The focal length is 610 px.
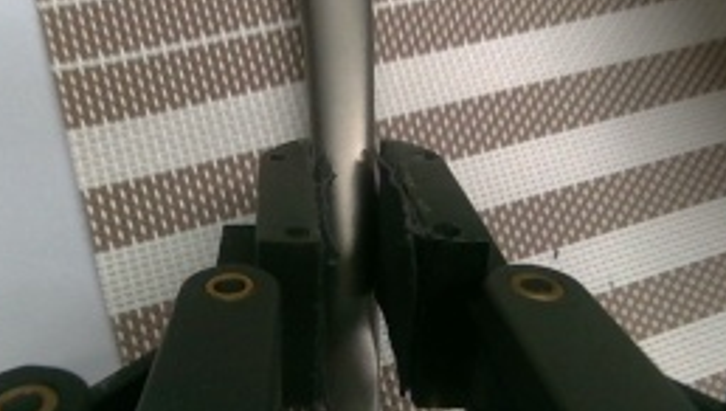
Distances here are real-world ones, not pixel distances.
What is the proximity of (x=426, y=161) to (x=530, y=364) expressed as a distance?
0.040 metres

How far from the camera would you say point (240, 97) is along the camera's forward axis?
117mm

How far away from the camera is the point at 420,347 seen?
8.2cm

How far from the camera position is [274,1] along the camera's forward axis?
12.1 cm

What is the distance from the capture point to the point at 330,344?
98 millimetres

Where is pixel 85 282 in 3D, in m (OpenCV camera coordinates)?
(-0.050, 0.014, 0.105)

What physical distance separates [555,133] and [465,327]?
0.222 ft

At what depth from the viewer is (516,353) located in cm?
6.7

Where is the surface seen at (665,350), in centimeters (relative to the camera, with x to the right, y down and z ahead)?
(6.2, 3.0, 13.6)

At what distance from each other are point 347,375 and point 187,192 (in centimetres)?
4.5

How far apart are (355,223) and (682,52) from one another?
0.094m

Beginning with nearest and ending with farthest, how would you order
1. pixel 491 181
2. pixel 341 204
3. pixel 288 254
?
pixel 288 254, pixel 341 204, pixel 491 181

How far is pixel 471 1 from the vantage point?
133 millimetres

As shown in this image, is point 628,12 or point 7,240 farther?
point 628,12

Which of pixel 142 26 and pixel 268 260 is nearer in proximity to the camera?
pixel 268 260

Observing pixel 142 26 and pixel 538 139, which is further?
pixel 538 139

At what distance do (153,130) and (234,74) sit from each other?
0.019 meters

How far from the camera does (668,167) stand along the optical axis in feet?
0.464

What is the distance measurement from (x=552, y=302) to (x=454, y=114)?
63mm

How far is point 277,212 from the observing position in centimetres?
8.1

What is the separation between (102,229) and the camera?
10.6cm

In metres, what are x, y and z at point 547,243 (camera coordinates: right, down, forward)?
(0.037, 0.008, 0.131)

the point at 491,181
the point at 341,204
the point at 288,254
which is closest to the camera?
the point at 288,254
